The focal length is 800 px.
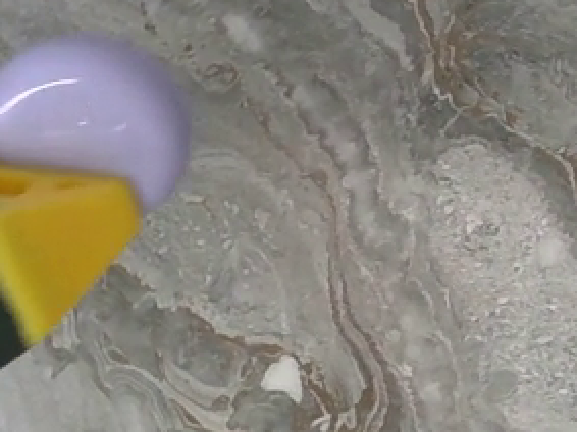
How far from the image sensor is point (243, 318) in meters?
0.370

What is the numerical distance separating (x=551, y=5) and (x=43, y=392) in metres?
0.309

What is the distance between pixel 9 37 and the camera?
0.512 meters

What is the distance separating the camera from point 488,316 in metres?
0.311

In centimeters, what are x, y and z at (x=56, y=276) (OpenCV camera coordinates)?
(-5.2, 1.4, 18.6)

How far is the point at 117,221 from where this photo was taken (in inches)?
7.68

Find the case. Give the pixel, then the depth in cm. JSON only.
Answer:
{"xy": [86, 113], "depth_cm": 19.1}

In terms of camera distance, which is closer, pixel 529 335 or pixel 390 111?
pixel 529 335

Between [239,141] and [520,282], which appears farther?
[239,141]

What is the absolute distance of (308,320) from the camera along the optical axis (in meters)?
0.352

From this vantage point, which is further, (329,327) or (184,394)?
(184,394)

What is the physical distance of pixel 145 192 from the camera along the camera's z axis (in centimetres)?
19.9

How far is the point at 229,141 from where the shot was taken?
40.2cm

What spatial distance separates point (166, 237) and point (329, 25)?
0.132 m

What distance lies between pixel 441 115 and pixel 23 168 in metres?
0.201

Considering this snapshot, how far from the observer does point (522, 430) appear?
0.959 ft

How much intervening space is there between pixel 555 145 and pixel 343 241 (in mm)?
101

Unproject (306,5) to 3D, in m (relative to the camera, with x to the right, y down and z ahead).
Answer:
(0.010, -0.106, 0.400)
